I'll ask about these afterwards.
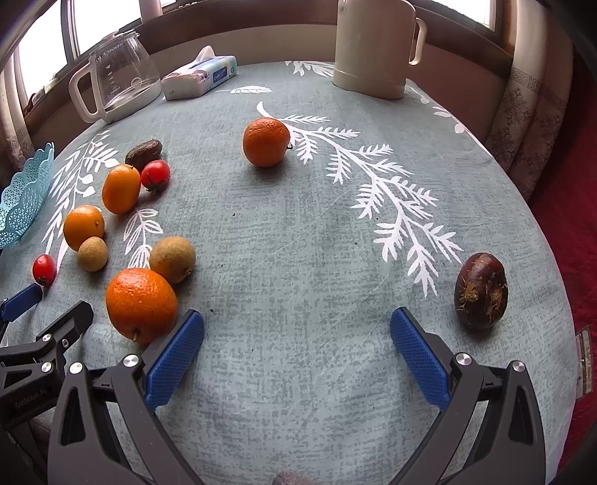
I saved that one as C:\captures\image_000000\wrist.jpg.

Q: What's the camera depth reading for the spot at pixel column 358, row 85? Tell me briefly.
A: Somewhere near 27.6 centimeters.
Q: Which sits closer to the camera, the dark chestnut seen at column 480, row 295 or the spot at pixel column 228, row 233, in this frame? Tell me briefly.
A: The dark chestnut seen at column 480, row 295, I think.
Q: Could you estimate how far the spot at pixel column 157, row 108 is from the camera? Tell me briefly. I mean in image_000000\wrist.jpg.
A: Somewhere near 28.5 centimeters.
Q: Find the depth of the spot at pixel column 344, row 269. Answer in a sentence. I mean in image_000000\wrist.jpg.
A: I'd estimate 12.4 centimeters.
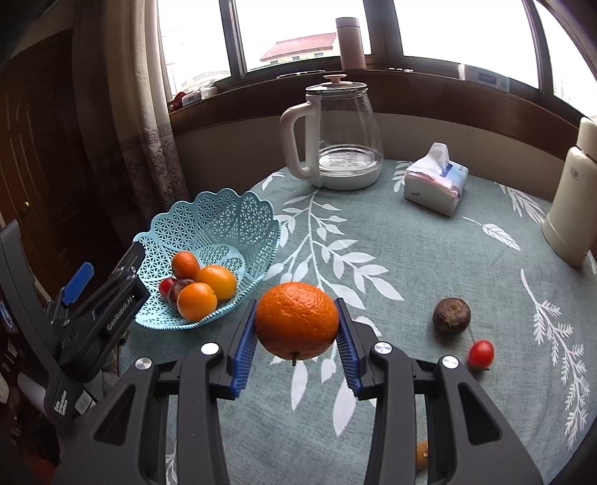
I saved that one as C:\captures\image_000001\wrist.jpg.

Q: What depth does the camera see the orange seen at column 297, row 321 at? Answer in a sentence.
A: It's 9.1 centimeters away.
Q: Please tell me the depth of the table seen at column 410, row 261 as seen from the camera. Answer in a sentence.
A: It's 24.9 centimeters away.
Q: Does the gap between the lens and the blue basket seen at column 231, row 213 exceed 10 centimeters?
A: Yes.
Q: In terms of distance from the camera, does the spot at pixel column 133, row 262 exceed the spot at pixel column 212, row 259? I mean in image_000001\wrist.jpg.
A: No.
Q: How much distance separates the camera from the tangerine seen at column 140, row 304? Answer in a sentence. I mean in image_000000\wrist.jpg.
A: The depth is 8.3 centimeters.
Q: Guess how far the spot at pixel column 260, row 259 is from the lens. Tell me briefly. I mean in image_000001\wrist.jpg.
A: Roughly 26.5 centimeters from the viewpoint.
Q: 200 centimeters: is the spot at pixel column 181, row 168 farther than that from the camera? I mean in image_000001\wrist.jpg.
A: No.
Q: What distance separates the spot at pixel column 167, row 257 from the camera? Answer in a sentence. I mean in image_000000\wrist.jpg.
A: That's 10.6 centimeters.
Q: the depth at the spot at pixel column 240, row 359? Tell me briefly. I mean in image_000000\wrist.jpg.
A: Close to 9.8 centimeters.
